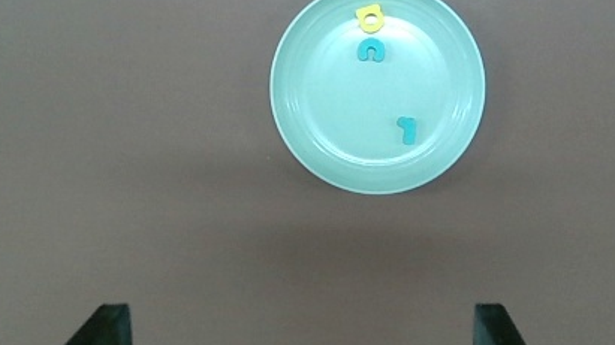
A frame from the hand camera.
Question: Along the tool's up/down axis, how far is the green plate located at [323, 114] from the gripper's pointing line?
Answer: 12 mm up.

Question: Along the gripper's pointing direction, would the green plate located at [323, 114] lie beyond a 300 mm advance? Yes or no?
Answer: Yes.

